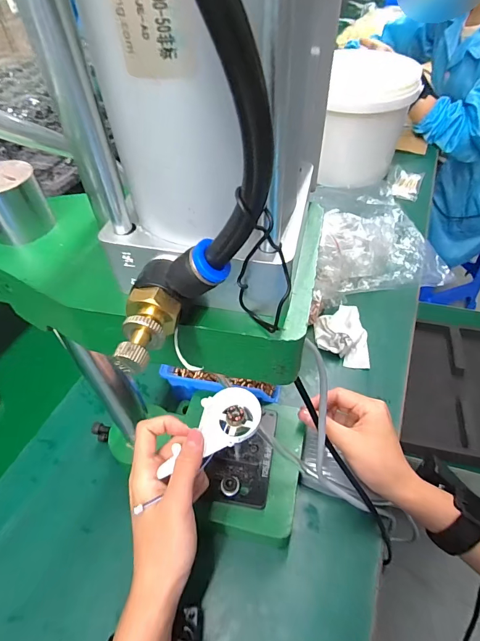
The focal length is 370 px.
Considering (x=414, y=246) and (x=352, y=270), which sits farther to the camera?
(x=414, y=246)

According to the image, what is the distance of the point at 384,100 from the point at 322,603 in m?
0.717

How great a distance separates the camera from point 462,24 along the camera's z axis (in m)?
0.883

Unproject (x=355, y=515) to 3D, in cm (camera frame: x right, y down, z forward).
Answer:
(11.1, 18.7, 35.5)

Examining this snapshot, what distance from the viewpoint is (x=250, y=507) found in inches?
13.03

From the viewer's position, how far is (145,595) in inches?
9.38

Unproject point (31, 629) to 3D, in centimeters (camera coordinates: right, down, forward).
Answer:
(-18.0, 26.7, 31.9)

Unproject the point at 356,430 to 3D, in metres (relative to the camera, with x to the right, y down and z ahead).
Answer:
(0.108, 0.102, 0.342)

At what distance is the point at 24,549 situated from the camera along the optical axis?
0.356 m

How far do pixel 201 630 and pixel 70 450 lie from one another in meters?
0.221

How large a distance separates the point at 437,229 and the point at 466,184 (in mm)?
156

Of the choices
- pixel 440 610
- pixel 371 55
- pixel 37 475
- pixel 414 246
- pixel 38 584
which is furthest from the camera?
pixel 440 610

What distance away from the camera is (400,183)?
2.488ft

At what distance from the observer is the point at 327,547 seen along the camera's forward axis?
0.348 metres

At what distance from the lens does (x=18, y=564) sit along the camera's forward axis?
34.9 centimetres

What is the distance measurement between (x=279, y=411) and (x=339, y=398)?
0.212 ft

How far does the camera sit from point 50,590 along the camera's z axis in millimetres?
337

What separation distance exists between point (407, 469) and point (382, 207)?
0.517 meters

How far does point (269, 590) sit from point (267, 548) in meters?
0.032

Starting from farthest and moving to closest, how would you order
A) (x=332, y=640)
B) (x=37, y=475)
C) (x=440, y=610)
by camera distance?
(x=440, y=610), (x=37, y=475), (x=332, y=640)

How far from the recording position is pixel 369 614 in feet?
1.034

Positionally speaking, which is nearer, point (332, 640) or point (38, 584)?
point (332, 640)

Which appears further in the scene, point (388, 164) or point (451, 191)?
point (451, 191)
